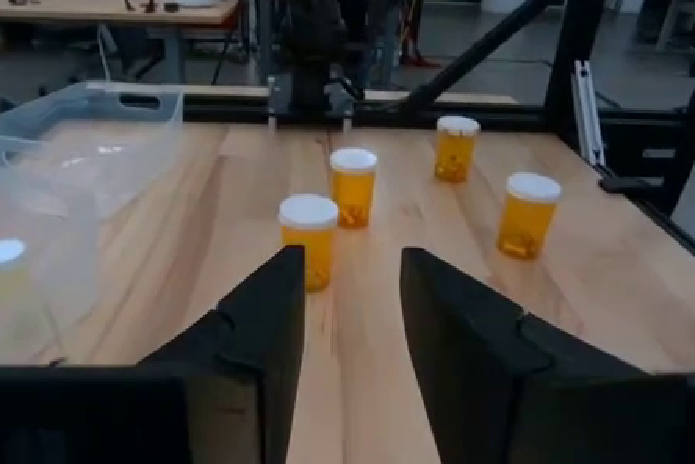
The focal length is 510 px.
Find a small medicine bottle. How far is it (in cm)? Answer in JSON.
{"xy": [456, 127], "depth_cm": 57.3}
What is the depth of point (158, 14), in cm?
216.7
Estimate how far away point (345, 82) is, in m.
0.750
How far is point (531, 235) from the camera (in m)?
0.445
